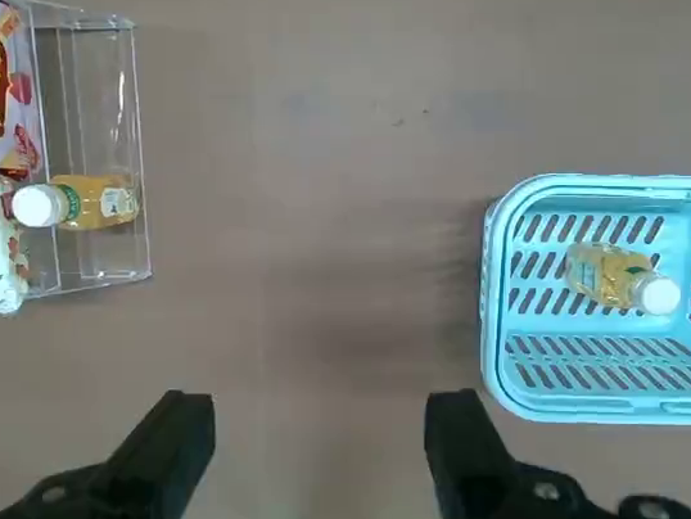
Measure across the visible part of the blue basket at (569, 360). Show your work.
True size ≈ 23.3 cm
Edges: (621, 176), (621, 423)
Size in pixels = 423 - 176 = 247 px
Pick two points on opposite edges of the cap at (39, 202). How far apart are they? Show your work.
True size ≈ 3.9 cm
Edges: (39, 185), (39, 226)
Size in pixels = 226 - 185 = 41 px
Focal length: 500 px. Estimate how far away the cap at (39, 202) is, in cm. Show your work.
Distance = focal length * true size / size in pixels = 500 * 3.9 / 41 = 47.6 cm
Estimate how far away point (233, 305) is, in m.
0.64
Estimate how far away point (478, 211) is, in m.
0.62
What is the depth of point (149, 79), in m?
0.60
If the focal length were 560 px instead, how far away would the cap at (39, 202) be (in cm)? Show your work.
Distance = focal length * true size / size in pixels = 560 * 3.9 / 41 = 53.3 cm
